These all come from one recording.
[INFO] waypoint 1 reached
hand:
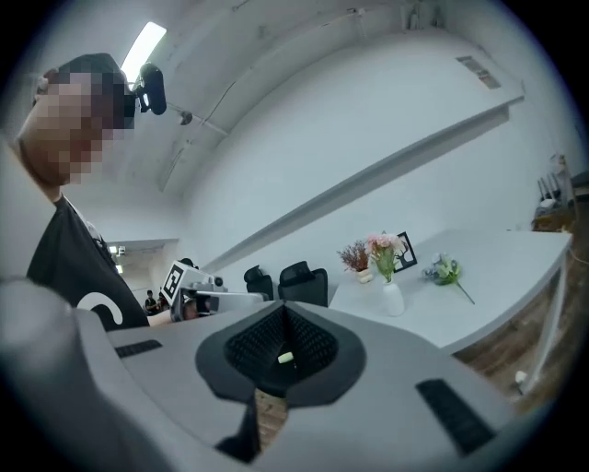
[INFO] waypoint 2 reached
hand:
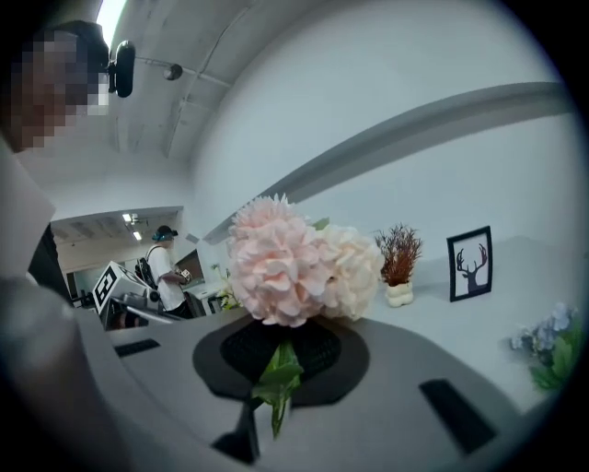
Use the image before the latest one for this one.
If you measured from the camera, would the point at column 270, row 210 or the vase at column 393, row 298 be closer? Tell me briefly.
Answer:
Closer: the vase at column 393, row 298
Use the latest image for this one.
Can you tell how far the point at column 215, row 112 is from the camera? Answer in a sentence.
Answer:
Its depth is about 4.6ft.
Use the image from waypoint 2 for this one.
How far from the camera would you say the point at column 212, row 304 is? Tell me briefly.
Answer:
Estimated at 4.4ft.
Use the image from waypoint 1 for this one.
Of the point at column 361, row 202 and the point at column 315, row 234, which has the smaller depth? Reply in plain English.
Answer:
The point at column 361, row 202, by the look of it.
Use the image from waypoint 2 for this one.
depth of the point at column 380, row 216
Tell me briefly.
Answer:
Roughly 2.3ft from the viewpoint.
